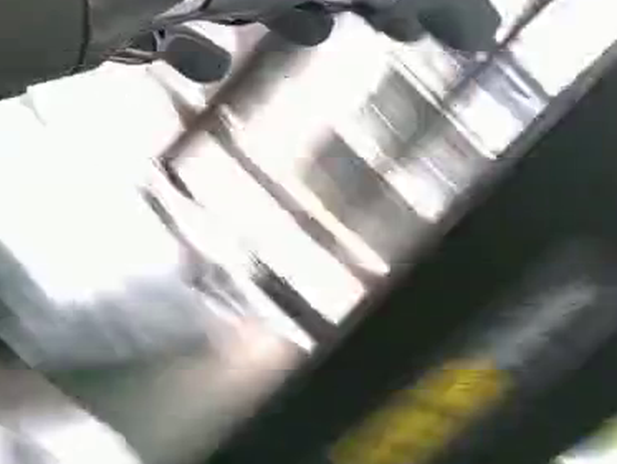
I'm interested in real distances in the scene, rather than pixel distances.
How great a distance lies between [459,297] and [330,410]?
9.8cm

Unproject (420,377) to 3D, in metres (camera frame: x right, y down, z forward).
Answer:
(0.061, 0.079, 0.390)

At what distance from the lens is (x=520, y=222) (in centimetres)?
36.3

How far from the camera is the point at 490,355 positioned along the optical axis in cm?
38.2

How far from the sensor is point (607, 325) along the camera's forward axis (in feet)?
1.21

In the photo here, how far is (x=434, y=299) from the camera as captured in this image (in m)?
0.38

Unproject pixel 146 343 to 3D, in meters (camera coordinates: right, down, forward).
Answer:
(-0.141, 0.097, 0.620)

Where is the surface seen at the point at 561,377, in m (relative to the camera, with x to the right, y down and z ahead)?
(0.135, 0.077, 0.379)

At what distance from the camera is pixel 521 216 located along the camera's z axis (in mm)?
362

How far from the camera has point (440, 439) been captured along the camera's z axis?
397 millimetres

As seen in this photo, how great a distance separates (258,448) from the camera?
41.5cm

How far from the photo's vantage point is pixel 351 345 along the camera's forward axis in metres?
0.39

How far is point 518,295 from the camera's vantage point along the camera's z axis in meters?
0.37
